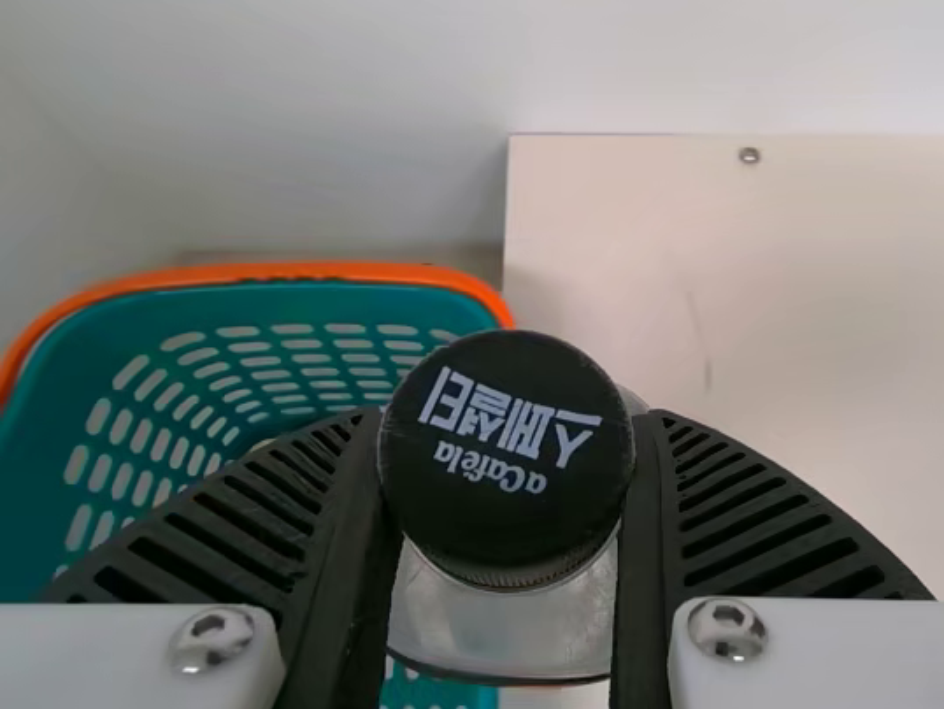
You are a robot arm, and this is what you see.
[request] Depth to the black disc, please. Tell me briefly.
[reply] The depth of the black disc is 10cm.
[request] Planning a pinch grasp on the black disc: how wide is it? Tell me briefly.
[reply] Measured across, the black disc comes to 4cm.
